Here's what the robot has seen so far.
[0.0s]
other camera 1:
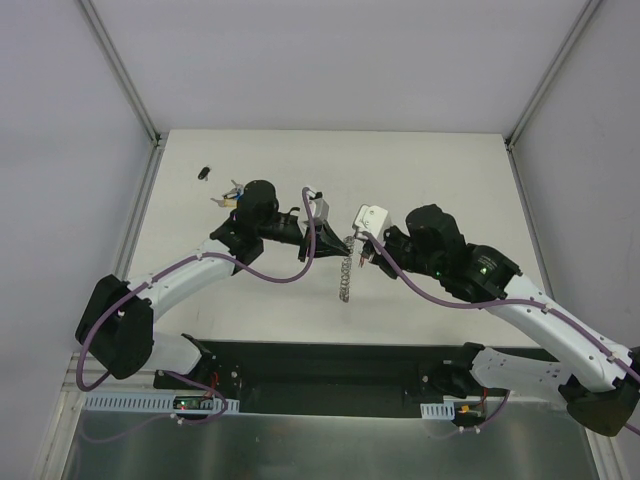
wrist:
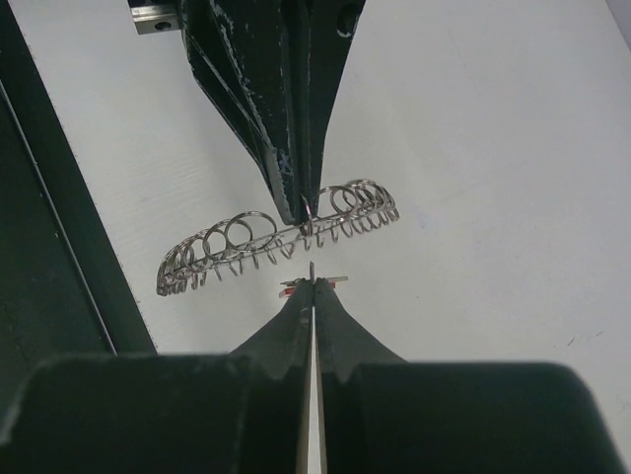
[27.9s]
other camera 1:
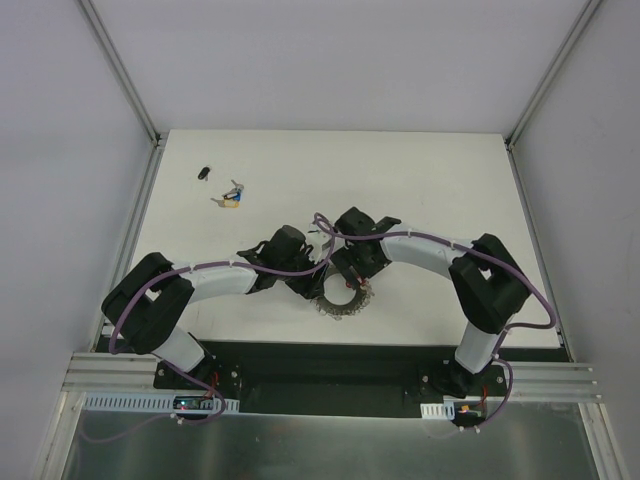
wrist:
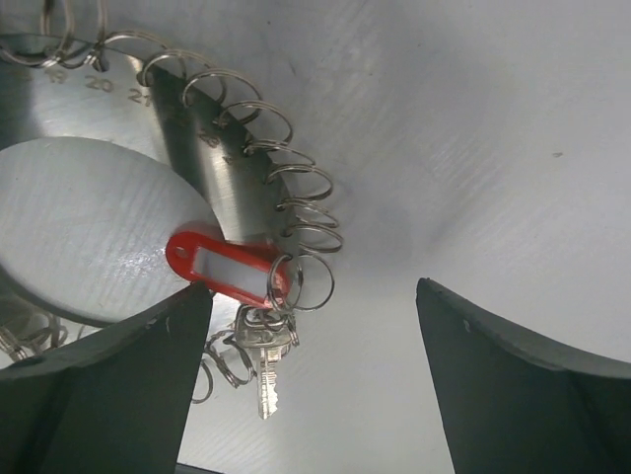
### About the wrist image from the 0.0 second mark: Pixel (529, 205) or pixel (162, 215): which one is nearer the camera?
Pixel (162, 215).

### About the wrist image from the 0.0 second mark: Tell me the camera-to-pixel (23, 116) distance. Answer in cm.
It's about 35.7 centimetres away.

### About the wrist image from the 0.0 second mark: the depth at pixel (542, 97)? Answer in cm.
About 48.8 centimetres from the camera.

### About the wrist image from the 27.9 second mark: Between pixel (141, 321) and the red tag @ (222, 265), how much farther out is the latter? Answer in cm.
That's about 3.9 centimetres.

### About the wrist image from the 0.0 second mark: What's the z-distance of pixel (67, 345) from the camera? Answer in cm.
Around 33.6 centimetres.

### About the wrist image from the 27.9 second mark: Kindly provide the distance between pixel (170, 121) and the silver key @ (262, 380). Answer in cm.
Close to 12.2 centimetres.

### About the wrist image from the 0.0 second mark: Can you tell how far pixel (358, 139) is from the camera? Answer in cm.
About 42.5 centimetres from the camera.

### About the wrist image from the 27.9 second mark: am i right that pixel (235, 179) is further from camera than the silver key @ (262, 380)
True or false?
False.

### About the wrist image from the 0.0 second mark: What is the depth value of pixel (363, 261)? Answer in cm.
Around 40.7 centimetres.

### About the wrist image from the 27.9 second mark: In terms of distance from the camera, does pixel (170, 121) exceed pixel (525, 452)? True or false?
True.

